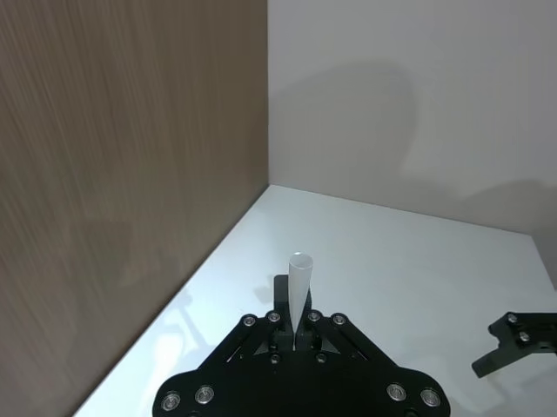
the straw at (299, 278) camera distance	0.16 m
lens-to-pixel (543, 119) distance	0.52 m
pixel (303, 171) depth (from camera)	0.74 m
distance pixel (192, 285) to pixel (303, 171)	0.35 m
